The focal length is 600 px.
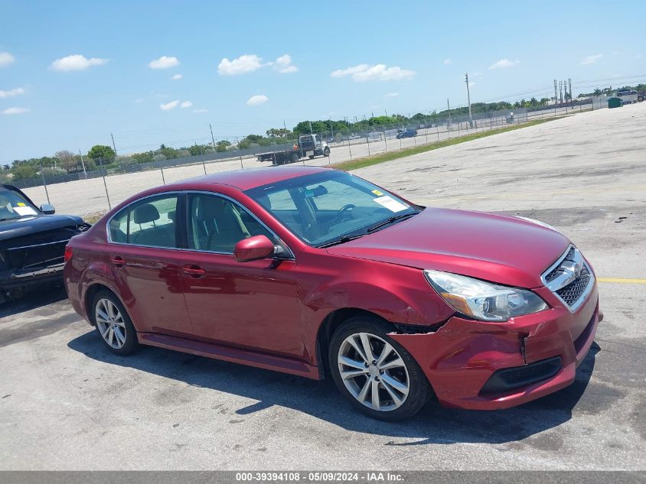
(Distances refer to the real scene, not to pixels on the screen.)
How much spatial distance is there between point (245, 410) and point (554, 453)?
2.17 meters

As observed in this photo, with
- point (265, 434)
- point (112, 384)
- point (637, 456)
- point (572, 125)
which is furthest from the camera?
point (572, 125)

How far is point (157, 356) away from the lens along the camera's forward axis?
592cm

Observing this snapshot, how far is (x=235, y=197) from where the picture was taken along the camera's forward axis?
4790mm

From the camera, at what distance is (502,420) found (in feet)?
12.4

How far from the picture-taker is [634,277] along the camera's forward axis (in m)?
6.28

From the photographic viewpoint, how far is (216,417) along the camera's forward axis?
4.40m

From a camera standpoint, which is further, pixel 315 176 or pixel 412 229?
pixel 315 176

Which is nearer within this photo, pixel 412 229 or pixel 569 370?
pixel 569 370

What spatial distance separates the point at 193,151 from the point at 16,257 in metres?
48.4

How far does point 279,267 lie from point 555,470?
85.3 inches

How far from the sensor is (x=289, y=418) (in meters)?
4.21

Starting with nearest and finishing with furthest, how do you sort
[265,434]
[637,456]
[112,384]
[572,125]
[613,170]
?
[637,456] → [265,434] → [112,384] → [613,170] → [572,125]

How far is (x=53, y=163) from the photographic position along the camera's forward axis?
39230mm

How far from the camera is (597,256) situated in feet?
23.9

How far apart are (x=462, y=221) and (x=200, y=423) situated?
8.26 feet

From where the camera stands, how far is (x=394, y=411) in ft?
12.7

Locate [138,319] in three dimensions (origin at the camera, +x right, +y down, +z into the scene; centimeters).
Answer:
(-173, 73, 560)

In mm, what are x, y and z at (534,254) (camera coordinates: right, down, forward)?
(1381, 85, 3894)

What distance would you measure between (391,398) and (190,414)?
5.25ft

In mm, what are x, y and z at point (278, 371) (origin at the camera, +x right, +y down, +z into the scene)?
(-326, 960, 4426)

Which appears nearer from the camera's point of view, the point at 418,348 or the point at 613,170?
the point at 418,348

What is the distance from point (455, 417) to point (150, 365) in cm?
309
